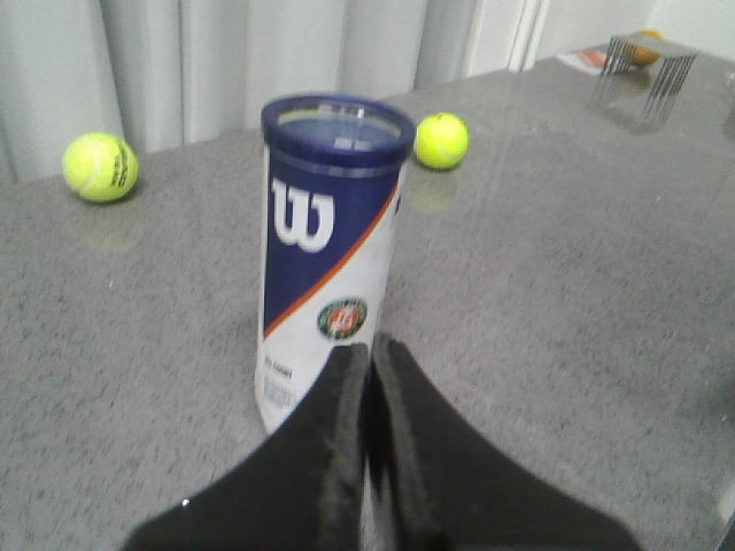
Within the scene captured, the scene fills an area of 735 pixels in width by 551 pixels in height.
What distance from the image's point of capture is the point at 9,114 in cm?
54.6

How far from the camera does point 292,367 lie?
31.0 centimetres

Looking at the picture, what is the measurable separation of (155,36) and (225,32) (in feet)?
0.291

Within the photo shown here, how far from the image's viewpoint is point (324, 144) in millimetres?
237

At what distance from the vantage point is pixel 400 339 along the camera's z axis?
17.80 inches

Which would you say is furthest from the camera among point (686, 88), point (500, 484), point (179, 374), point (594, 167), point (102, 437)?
point (686, 88)

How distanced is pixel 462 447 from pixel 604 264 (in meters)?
0.537

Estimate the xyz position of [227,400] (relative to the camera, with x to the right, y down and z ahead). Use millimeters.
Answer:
(-96, 103, 388)

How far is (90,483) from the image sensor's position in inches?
13.04

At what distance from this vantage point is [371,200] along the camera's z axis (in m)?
0.257

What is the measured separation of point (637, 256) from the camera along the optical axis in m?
0.585

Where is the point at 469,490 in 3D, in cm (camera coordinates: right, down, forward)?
(1.2, 2.8, 6.6)

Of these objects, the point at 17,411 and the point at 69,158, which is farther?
the point at 69,158

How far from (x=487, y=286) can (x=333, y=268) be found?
27.8cm

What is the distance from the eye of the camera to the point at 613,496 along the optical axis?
1.184ft

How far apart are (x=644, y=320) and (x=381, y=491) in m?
0.481

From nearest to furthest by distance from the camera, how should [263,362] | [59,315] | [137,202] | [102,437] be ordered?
[263,362] → [102,437] → [59,315] → [137,202]

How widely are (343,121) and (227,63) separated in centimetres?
42.6

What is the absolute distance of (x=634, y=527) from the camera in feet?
1.133

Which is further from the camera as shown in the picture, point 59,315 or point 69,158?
point 69,158

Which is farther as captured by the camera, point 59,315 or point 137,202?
point 137,202

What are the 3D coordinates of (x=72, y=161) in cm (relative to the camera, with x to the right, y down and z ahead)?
(-27.0, -8.1, 51.9)

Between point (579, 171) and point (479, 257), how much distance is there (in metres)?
0.261
